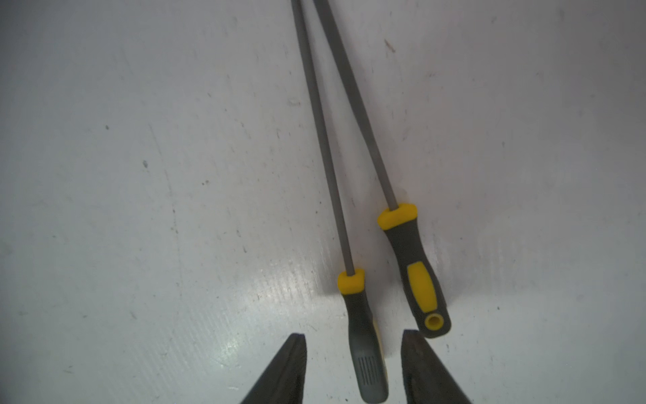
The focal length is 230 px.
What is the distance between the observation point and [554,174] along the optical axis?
94 millimetres

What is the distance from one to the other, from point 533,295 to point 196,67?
6.92 inches

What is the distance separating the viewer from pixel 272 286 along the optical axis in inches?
4.43

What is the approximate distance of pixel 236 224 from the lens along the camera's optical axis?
106mm

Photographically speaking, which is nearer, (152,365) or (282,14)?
(282,14)

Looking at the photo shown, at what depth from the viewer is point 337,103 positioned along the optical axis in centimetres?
9.1

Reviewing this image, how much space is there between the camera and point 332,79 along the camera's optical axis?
0.292 feet

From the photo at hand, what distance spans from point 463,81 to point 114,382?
23.2 centimetres

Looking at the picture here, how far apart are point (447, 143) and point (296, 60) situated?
2.68 inches

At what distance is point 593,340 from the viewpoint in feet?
0.36

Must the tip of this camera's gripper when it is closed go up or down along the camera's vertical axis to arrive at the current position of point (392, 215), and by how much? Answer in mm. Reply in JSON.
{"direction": "up", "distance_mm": 48}

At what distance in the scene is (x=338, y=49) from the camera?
0.09 m

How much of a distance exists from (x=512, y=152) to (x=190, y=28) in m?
0.14

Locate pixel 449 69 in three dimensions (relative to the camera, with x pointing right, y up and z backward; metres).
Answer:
(0.045, 0.049, -0.086)

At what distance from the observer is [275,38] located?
87mm

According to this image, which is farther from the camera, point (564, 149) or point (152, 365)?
point (152, 365)

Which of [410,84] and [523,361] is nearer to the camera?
[410,84]

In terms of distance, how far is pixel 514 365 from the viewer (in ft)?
0.38

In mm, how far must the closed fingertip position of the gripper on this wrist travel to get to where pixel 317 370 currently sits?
44

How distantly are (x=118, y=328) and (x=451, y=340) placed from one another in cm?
17.7

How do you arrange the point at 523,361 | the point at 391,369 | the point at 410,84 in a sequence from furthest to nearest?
the point at 523,361
the point at 410,84
the point at 391,369

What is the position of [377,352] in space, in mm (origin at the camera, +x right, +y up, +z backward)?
(20, -59, -98)

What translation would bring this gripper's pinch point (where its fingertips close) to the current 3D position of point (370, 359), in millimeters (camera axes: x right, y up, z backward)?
(17, -11, -3)

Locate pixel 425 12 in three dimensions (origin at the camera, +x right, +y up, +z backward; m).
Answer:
(0.035, 0.066, -0.082)

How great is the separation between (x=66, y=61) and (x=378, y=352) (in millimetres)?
173

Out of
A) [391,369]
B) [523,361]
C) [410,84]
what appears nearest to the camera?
[391,369]

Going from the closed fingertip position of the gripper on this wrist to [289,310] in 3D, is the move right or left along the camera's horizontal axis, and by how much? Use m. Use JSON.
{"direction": "left", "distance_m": 0.021}
